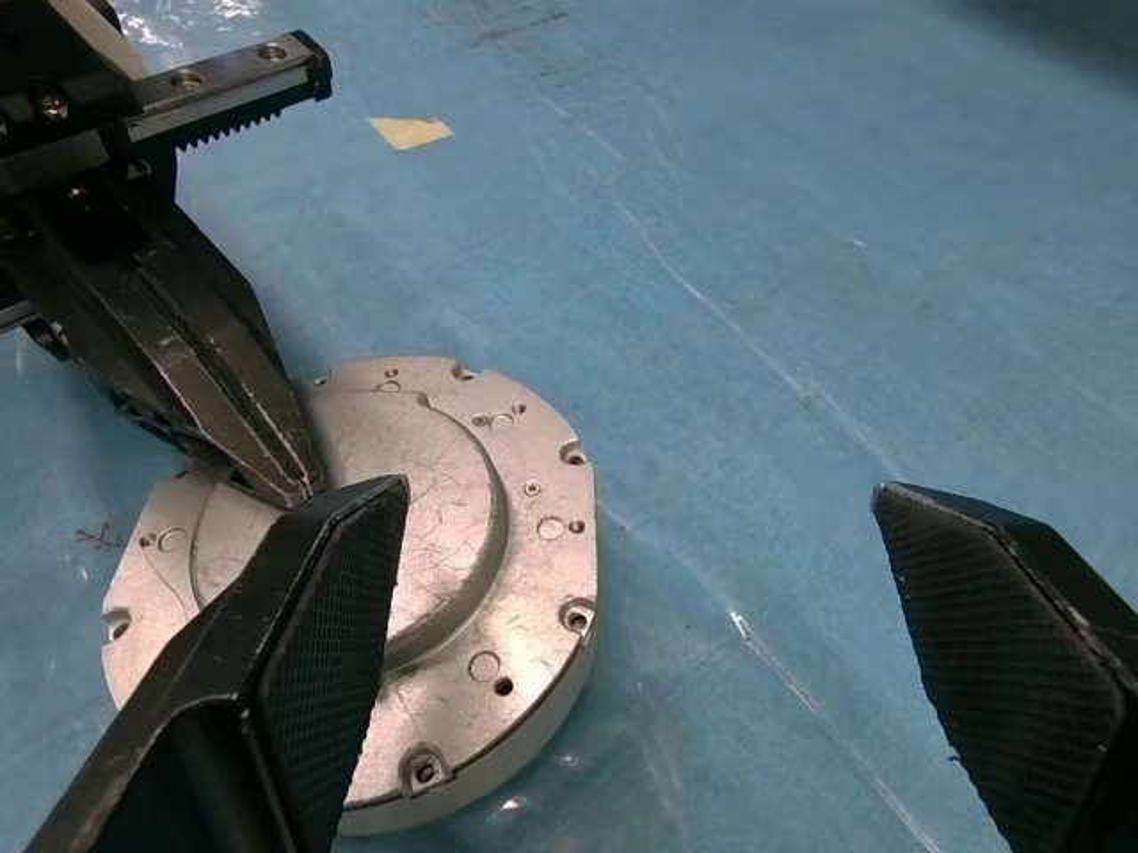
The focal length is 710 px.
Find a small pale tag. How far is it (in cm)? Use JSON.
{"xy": [411, 130], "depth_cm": 30.6}
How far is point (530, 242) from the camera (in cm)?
25.9
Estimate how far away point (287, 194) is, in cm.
27.5
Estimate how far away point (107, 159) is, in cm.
12.8
